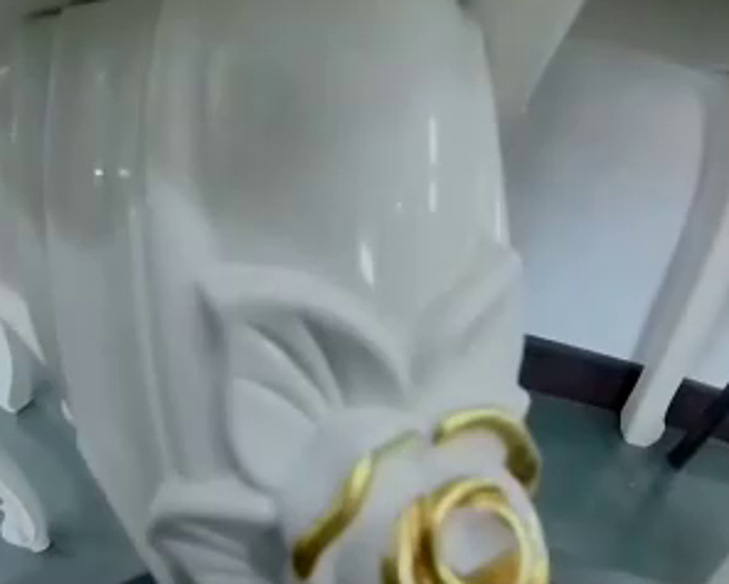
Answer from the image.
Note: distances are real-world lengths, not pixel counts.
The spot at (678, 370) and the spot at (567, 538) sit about 0.286 metres from each other.
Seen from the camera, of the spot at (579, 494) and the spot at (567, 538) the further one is the spot at (579, 494).
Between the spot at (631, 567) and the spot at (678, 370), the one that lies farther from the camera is the spot at (678, 370).
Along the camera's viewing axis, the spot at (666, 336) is 0.446 metres out.
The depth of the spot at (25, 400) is 0.461 metres.
